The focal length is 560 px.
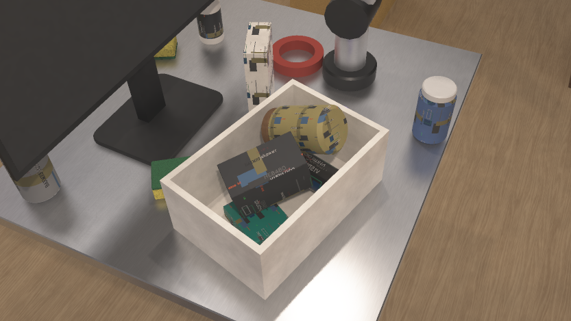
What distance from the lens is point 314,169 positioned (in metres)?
0.920

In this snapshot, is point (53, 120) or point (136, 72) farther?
point (136, 72)

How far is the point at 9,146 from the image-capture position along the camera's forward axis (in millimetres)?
773

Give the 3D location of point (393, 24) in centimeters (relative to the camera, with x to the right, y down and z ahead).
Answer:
(48.9, -61.2, 253.6)

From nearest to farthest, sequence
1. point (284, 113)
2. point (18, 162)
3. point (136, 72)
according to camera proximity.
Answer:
point (18, 162)
point (284, 113)
point (136, 72)

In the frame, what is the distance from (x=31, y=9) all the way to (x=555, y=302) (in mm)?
1522

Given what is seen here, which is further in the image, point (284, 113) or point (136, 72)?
point (136, 72)

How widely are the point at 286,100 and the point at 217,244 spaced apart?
11.44 inches

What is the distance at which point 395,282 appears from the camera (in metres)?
1.655

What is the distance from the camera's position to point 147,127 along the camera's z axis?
106.0cm

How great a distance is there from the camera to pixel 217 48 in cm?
123.7

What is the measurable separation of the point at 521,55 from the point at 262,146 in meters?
1.886

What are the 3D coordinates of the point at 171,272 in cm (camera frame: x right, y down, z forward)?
(-17.3, 17.1, 85.8)

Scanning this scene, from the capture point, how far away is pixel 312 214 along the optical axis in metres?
0.805

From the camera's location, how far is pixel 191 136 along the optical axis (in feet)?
3.436

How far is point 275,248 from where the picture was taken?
76.3 centimetres

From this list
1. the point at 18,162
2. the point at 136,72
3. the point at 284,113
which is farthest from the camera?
the point at 136,72

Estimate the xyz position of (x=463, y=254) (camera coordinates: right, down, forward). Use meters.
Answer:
(0.542, 0.287, 1.714)

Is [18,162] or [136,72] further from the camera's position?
[136,72]

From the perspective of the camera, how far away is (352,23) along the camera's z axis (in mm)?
1018

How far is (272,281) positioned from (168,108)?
447 millimetres

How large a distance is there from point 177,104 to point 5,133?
0.388 metres

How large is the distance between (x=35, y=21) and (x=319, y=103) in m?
0.445
